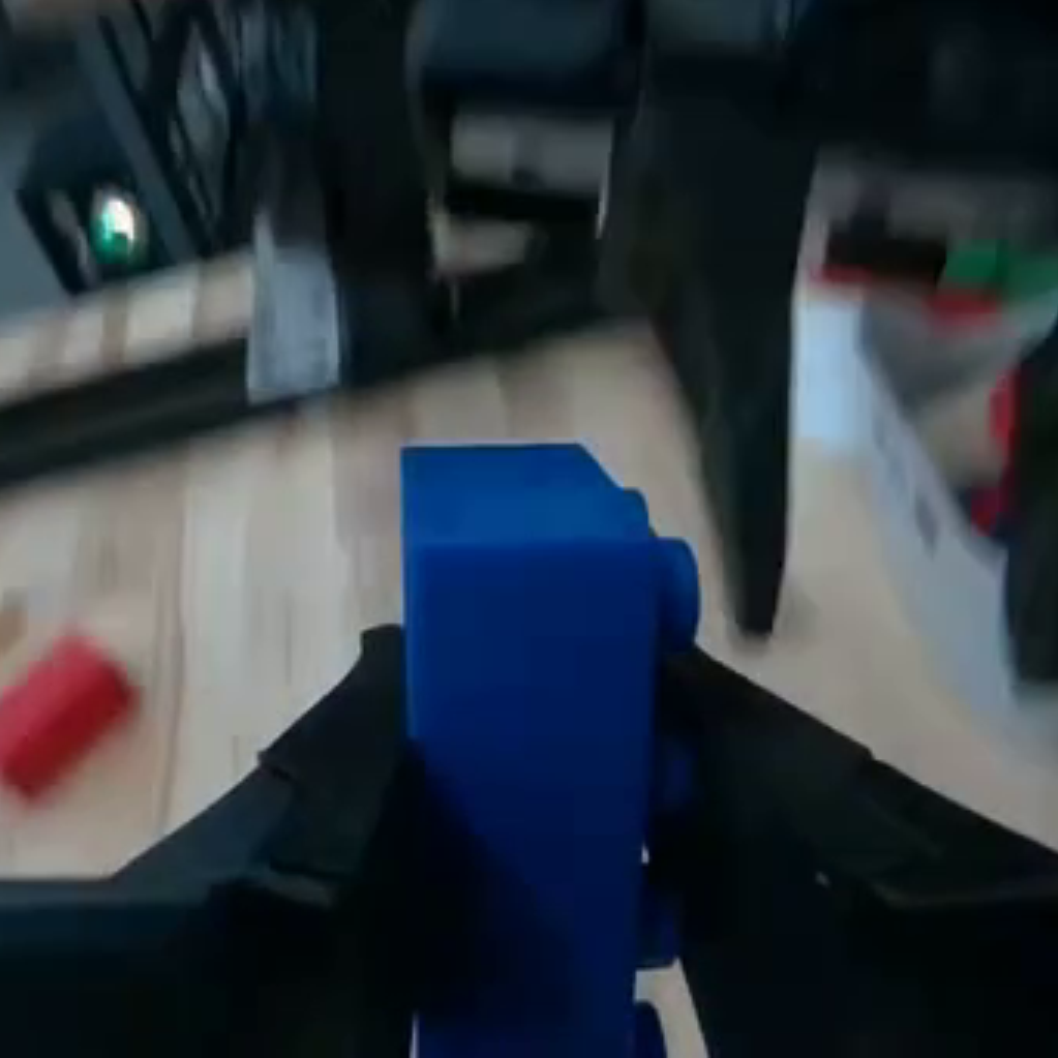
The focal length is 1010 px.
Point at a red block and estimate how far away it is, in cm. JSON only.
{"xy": [41, 721], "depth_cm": 37.6}
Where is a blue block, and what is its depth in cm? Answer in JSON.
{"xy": [553, 594], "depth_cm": 7.7}
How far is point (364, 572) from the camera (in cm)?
43.3
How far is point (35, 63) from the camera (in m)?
3.83
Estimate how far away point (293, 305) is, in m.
0.56
